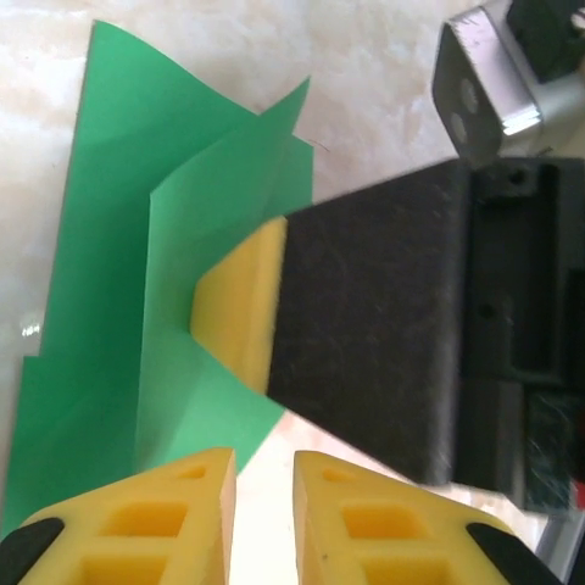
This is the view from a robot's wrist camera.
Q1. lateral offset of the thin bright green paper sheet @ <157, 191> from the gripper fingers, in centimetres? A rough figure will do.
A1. 3 centimetres to the left

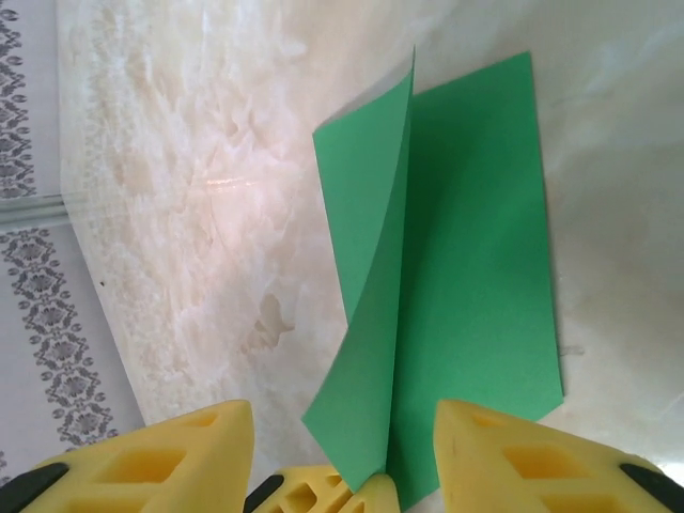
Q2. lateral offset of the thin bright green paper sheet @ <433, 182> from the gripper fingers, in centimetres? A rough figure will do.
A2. 3 centimetres to the right

